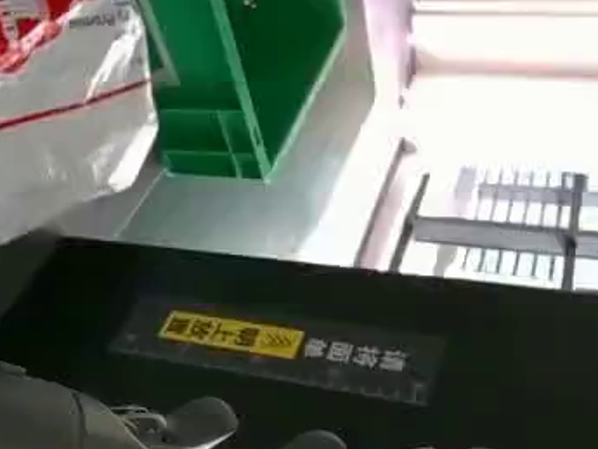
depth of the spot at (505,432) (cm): 40.2
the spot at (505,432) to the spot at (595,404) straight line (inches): 2.0
